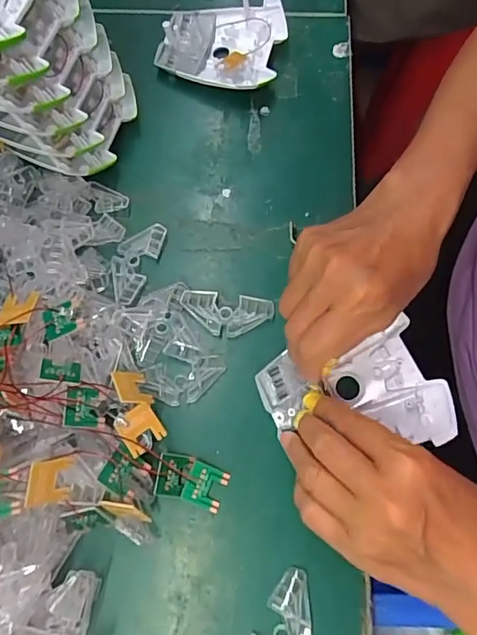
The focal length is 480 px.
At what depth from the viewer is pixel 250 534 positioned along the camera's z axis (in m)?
0.326

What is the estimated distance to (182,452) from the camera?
33.5 cm

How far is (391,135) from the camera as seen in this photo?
2.700 ft

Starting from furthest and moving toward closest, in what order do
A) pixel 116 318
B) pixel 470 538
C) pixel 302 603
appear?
pixel 116 318 > pixel 302 603 > pixel 470 538

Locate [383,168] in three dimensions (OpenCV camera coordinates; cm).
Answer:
(26.2, -27.7, 85.6)

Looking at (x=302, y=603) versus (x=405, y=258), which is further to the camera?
(x=302, y=603)

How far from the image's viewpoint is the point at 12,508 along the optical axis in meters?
0.280

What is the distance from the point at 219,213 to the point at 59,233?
125mm

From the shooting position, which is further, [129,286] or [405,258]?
[129,286]

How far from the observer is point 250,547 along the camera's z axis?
325 millimetres

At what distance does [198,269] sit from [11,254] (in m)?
0.140

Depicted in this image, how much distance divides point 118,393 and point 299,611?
16.7 cm

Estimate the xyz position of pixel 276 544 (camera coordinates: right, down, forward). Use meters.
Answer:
(0.023, 0.138, 0.325)

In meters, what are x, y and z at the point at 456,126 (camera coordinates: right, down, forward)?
(0.142, -0.127, 0.306)

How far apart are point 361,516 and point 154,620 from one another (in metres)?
0.153

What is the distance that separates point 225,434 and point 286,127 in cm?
25.8

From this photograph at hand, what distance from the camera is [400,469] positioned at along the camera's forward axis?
248 mm

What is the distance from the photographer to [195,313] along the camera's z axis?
0.356 m

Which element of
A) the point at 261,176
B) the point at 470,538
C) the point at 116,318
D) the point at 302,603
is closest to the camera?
the point at 470,538

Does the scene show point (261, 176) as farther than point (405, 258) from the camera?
Yes

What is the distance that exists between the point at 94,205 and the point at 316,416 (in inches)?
9.13

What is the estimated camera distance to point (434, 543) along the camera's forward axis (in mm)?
247

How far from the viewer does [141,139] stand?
40.7 cm
